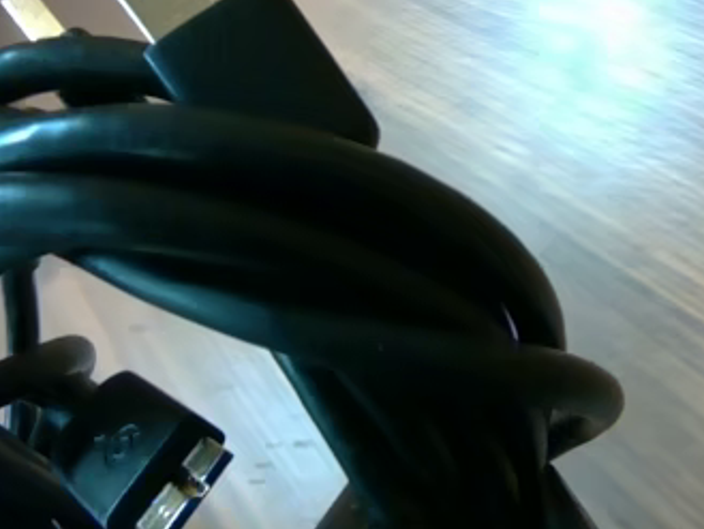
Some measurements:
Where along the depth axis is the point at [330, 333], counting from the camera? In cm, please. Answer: 7.2
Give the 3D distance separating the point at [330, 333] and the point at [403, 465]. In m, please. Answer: 0.018
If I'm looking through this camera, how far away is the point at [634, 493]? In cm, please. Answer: 23.7
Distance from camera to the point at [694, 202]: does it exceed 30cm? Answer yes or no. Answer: no
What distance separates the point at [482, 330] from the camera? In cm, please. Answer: 7.9
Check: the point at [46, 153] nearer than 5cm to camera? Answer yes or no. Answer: no
